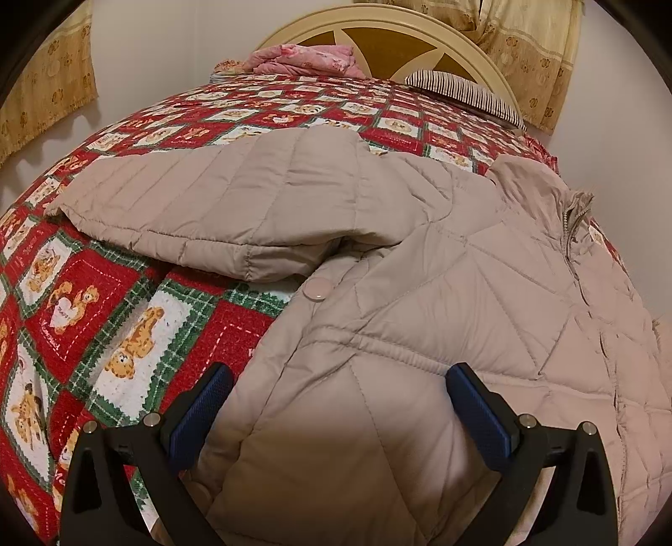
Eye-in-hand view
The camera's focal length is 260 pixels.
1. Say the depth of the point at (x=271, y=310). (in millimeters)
133
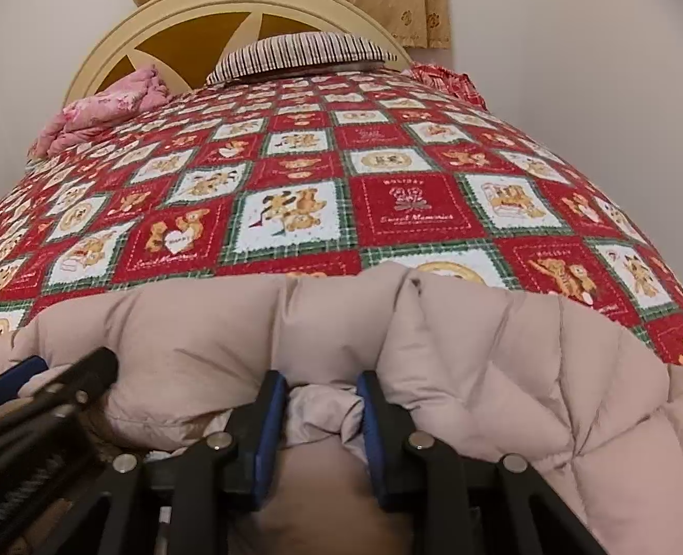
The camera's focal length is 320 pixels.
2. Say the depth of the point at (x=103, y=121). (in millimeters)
803
